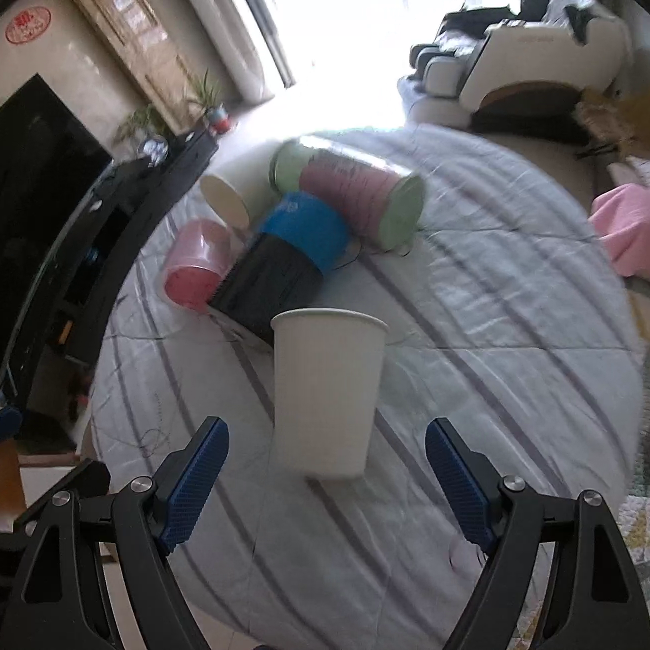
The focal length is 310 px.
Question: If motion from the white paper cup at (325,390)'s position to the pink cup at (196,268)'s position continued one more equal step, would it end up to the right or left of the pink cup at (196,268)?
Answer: left

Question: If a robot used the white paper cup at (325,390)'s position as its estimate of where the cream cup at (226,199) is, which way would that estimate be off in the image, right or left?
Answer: right

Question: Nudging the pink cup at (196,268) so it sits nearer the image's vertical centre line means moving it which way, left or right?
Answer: right

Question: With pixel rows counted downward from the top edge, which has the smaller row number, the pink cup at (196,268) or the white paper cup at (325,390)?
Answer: the pink cup

